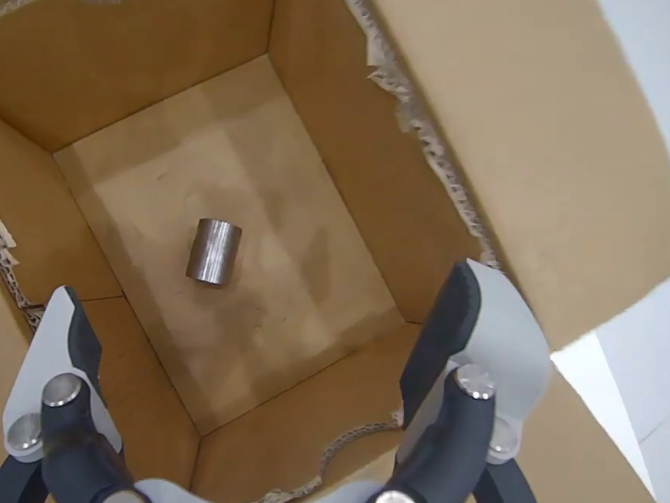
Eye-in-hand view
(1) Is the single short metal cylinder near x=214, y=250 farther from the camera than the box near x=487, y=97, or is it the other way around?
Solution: single short metal cylinder
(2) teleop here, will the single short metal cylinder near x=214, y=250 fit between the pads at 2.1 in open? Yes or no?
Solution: Yes
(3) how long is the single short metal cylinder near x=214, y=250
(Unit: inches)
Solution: 2
